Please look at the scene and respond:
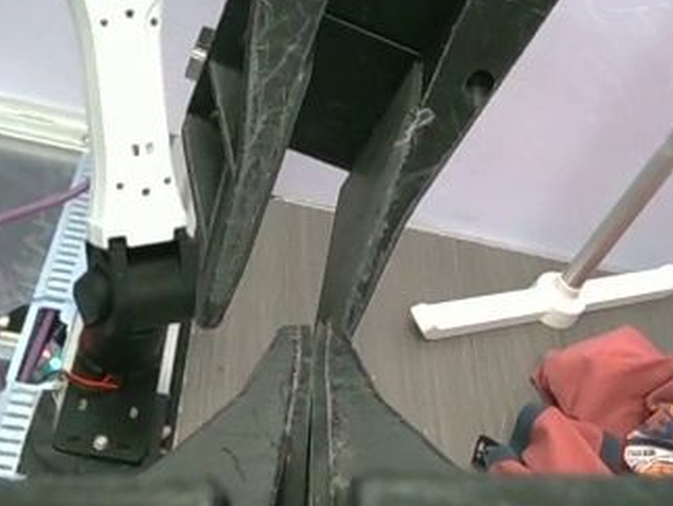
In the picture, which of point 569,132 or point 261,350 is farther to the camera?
point 569,132

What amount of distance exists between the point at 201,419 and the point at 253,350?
89 millimetres

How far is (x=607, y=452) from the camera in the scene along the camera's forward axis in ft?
2.31

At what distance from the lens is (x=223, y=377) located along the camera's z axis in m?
0.70

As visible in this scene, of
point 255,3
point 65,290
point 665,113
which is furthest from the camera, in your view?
point 665,113

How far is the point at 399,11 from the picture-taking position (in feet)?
0.70

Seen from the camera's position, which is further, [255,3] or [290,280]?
[290,280]

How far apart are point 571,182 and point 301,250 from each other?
0.34m

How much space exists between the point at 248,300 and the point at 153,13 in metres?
0.31

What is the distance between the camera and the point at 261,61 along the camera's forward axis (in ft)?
0.64

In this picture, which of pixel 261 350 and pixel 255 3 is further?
pixel 261 350

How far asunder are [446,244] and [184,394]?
1.203 feet

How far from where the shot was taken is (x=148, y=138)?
0.56 m

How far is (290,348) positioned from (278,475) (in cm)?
5.2

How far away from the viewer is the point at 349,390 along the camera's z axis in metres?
0.11

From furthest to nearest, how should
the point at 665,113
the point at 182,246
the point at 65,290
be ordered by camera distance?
the point at 665,113 → the point at 65,290 → the point at 182,246

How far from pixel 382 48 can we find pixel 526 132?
71.6 centimetres

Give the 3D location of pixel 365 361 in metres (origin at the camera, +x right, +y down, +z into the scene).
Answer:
(0.027, 0.100, 0.760)

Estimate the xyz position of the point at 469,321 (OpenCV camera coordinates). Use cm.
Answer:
(13.1, 6.8, 80.8)

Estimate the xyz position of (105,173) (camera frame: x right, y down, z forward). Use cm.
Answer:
(-15.6, -5.4, 55.1)

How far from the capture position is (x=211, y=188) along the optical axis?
0.23 metres

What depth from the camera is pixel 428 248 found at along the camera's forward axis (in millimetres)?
900

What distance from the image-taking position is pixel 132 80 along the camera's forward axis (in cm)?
54.4
